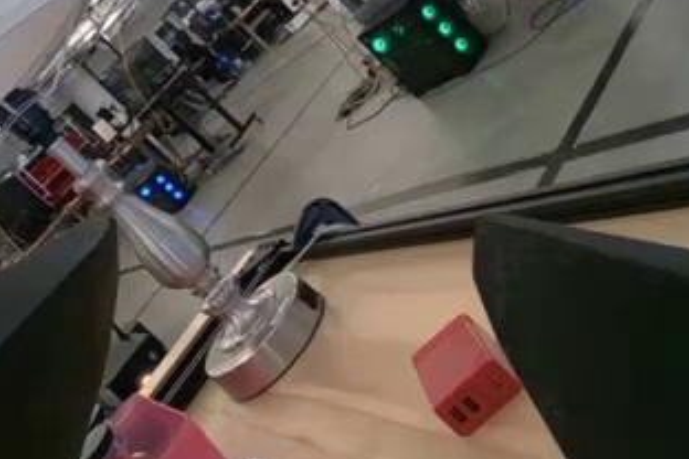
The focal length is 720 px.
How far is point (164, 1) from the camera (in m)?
4.974
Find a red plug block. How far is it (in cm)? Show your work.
Position in the image: (464, 374)
Endpoints: (431, 338), (494, 411)
Span in the image = sqrt((494 - 431)**2 + (411 - 338)**2) = 96 px
Physical span ~ 5.5 cm
Distance from the camera = focal length * physical span / span in the image = 720 * 5.5 / 96 = 41.2 cm
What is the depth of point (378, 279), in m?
0.627
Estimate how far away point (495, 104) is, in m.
2.947
